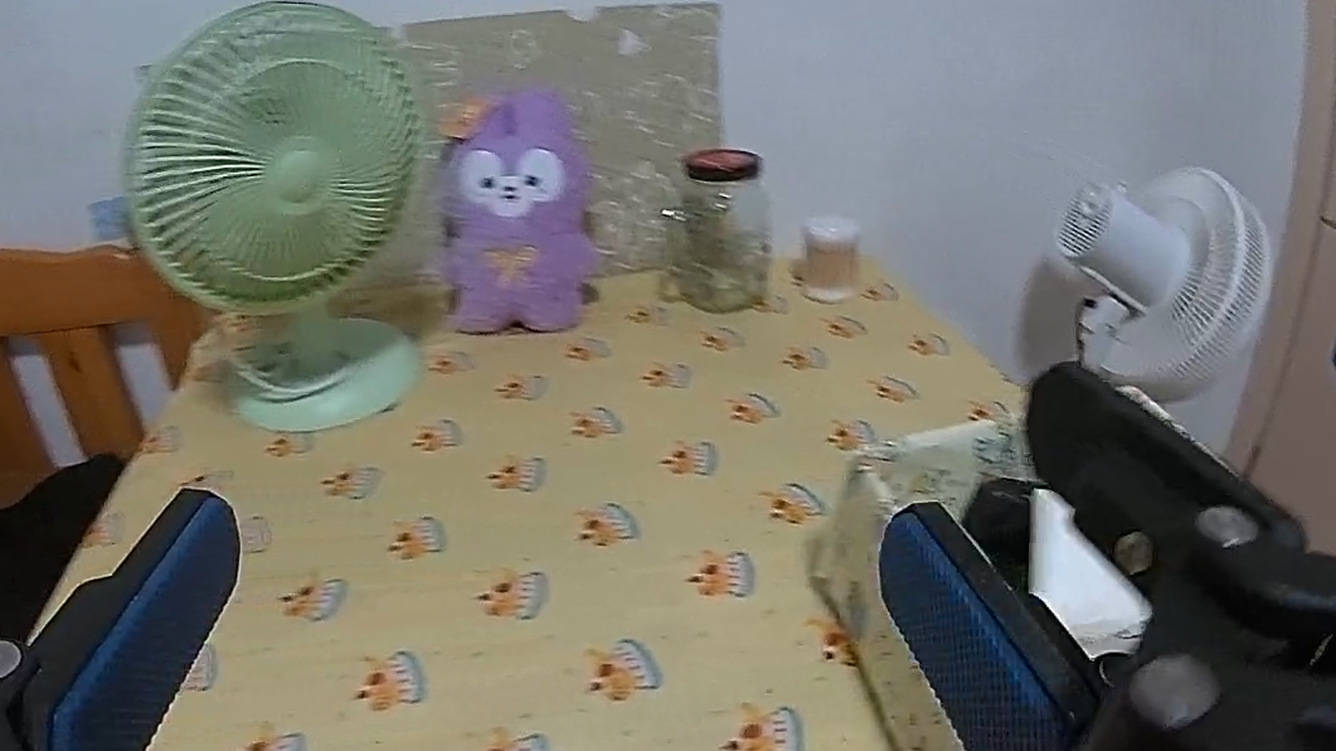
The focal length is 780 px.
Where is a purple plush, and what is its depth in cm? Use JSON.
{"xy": [520, 255], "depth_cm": 68.8}
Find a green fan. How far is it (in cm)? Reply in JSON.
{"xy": [276, 136], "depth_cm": 46.8}
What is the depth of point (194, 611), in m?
0.091
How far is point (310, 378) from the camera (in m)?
0.608
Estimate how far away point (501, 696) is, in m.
0.340
